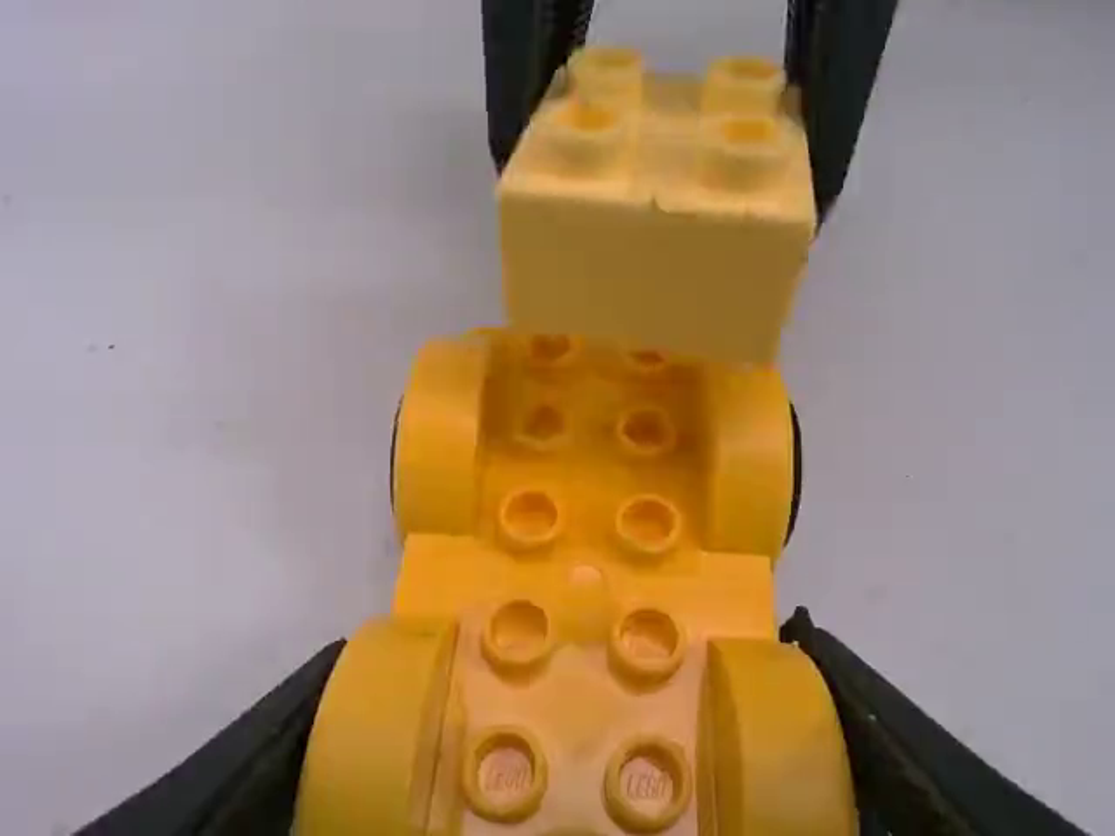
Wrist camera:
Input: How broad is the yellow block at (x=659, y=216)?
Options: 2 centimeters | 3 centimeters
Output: 3 centimeters
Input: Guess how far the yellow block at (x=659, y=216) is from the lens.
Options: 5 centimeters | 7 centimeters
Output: 7 centimeters
